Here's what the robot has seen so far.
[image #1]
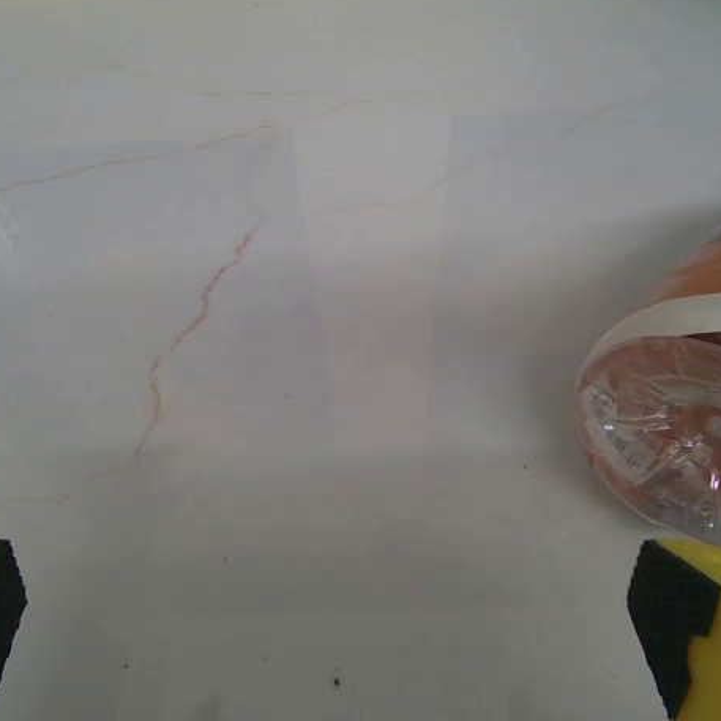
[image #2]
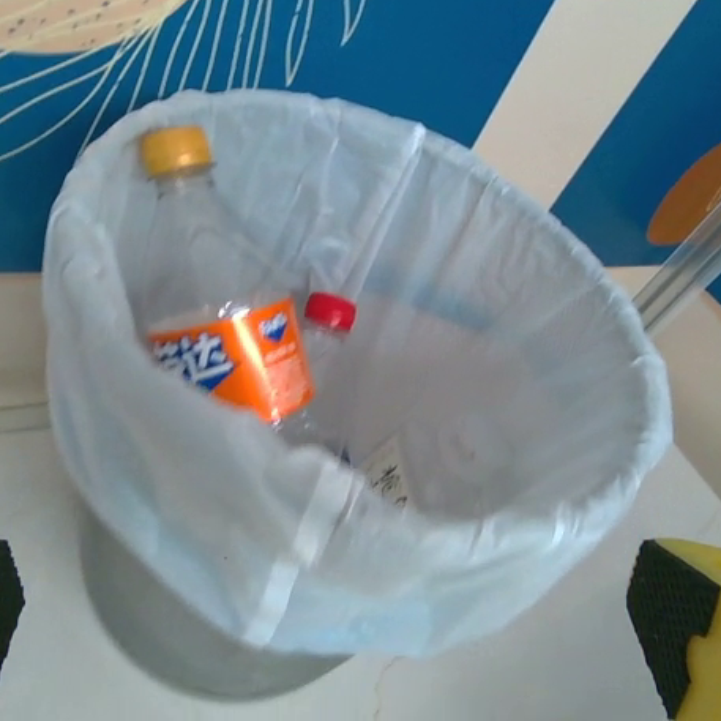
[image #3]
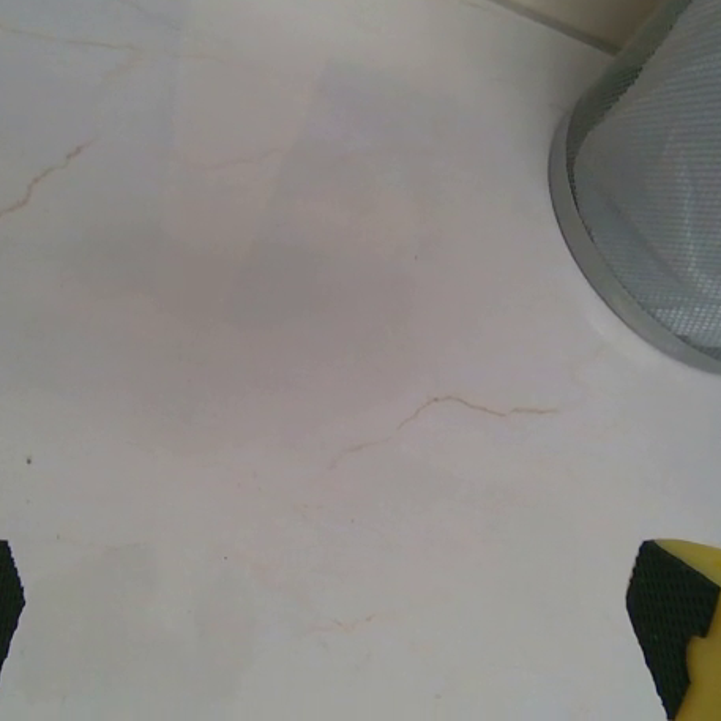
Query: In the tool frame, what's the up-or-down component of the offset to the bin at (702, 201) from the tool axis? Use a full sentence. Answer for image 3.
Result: On the wrist cam picture, the bin at (702, 201) is away from where the fingers aim, vertically, by 8 mm up.
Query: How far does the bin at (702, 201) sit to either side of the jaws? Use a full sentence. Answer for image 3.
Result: The TCP must translate sideways to align with the bin at (702, 201), by 178 mm right.
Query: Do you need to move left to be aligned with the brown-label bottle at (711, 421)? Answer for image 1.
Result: nope
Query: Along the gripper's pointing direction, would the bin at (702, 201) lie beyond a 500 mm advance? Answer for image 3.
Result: nope
